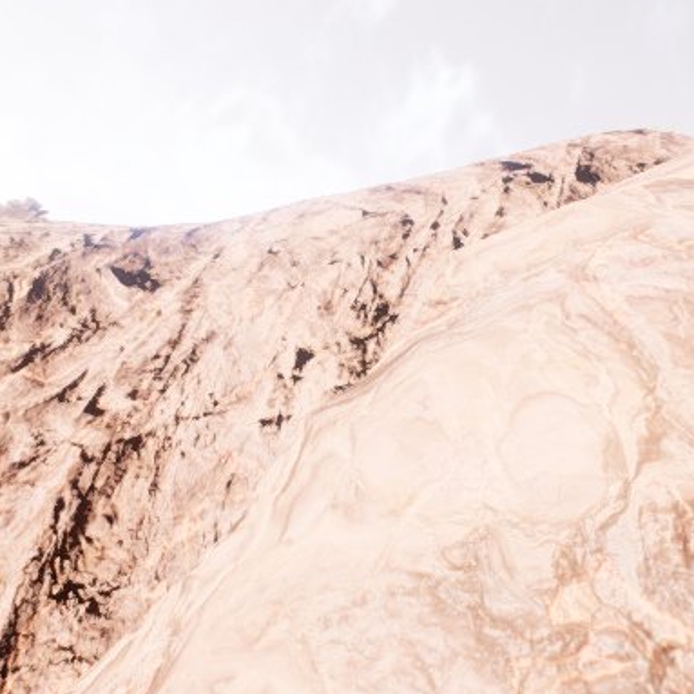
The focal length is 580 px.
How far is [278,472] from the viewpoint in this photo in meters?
1.38

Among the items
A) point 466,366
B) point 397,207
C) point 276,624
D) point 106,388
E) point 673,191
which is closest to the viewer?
point 276,624

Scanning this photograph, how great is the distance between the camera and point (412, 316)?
2725mm

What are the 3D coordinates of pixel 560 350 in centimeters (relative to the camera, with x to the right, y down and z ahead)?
(48, 1, 127)

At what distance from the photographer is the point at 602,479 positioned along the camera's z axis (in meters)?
0.96

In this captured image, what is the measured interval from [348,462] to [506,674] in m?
0.47

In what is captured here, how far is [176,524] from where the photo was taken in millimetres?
2020

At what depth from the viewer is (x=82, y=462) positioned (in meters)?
2.06

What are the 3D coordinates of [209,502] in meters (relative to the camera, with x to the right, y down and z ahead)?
(-0.48, 0.54, 2.11)

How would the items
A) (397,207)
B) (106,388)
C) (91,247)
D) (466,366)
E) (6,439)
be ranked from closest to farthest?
(466,366), (6,439), (106,388), (91,247), (397,207)

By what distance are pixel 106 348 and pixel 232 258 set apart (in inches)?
35.4

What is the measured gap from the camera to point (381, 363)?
1.71 metres

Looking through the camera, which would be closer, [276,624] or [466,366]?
[276,624]

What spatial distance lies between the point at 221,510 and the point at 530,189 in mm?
2564

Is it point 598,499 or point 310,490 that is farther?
point 310,490

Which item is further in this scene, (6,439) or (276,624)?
(6,439)

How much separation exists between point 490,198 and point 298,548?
9.42 feet

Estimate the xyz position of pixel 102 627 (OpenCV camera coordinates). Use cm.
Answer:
(-68, 79, 173)

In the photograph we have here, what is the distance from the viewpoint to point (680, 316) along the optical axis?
1308 millimetres

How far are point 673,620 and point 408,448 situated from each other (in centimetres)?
48

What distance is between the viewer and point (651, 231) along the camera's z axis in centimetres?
160

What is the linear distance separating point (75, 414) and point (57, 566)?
1.96 feet

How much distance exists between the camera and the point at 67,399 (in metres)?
2.27
